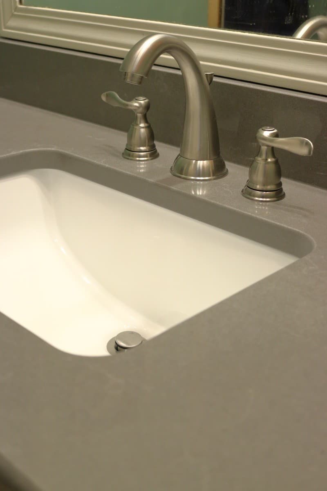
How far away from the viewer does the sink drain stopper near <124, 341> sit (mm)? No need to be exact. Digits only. 956
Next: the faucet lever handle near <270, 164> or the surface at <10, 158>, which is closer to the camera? faucet lever handle near <270, 164>
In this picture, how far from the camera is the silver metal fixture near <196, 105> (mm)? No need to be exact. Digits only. 981
